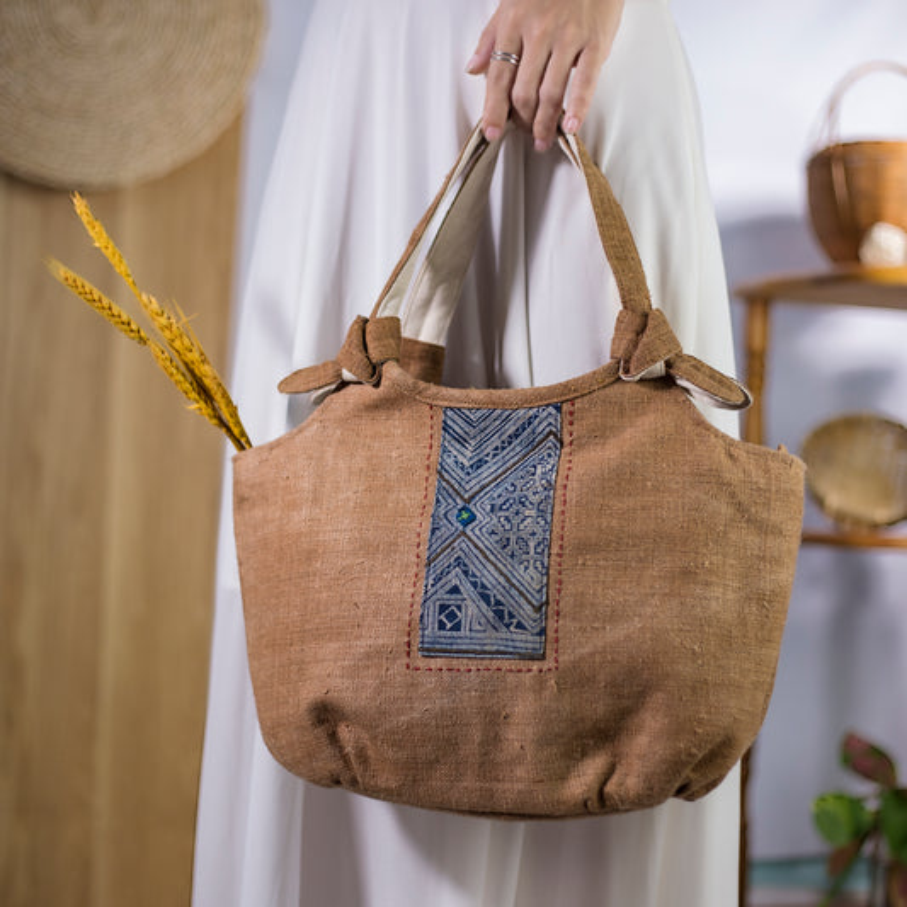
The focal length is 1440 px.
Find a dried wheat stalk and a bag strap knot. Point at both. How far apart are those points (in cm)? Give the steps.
Dried wheat stalk: pixel (167, 327), depth ≈ 109.4 cm
Bag strap knot: pixel (669, 358), depth ≈ 104.3 cm
Difference across the image ≈ 37.5 cm
Depth difference = 109.4 - 104.3 = 5.1 cm
Total distance = √(difference across the image² + depth difference²) = √(37.5² + 5.1²) = 37.8 cm
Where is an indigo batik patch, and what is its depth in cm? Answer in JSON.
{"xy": [490, 533], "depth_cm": 103.7}
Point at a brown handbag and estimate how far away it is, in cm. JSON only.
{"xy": [511, 559], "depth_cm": 103.1}
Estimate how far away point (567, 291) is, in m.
1.151
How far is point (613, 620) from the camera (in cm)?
101.1
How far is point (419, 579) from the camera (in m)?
1.036
